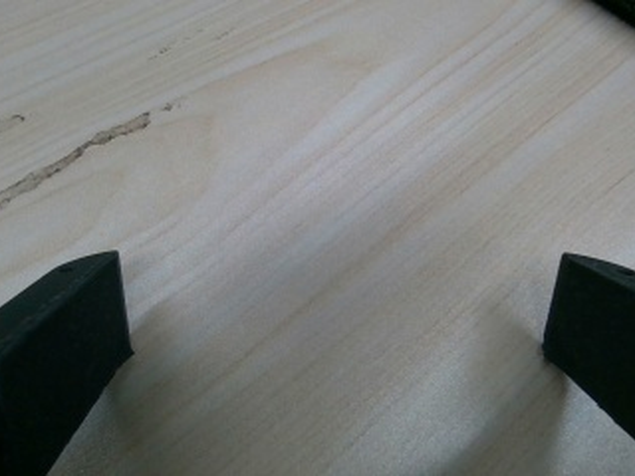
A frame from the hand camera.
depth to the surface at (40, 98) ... 12.9 centimeters
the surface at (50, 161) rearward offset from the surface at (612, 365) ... 4.8 centimeters
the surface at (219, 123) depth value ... 12.7 centimeters
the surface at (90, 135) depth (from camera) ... 12.4 centimeters
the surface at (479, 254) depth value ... 11.2 centimeters
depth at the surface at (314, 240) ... 11.2 centimeters
